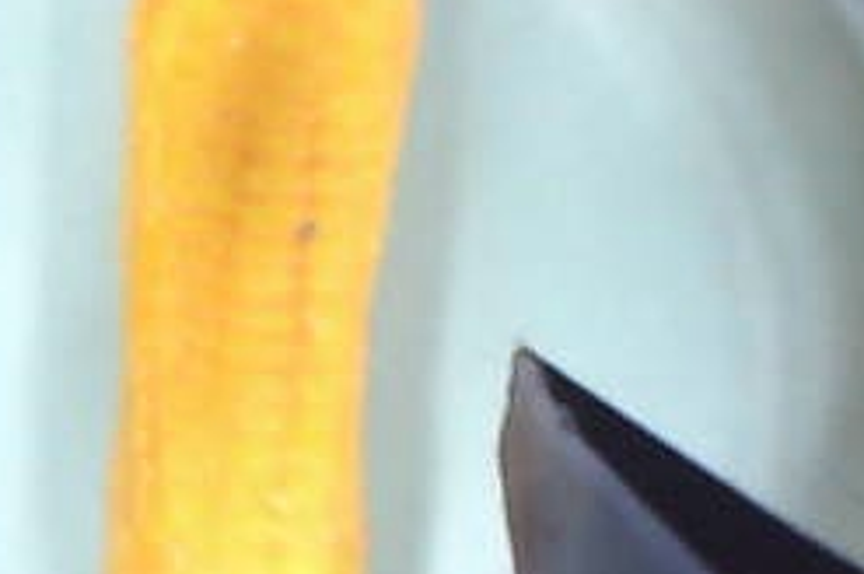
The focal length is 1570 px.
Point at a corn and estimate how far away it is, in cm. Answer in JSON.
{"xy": [271, 50], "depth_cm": 19.8}
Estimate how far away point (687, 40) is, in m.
0.225
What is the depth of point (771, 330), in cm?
22.4
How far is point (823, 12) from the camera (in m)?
0.213
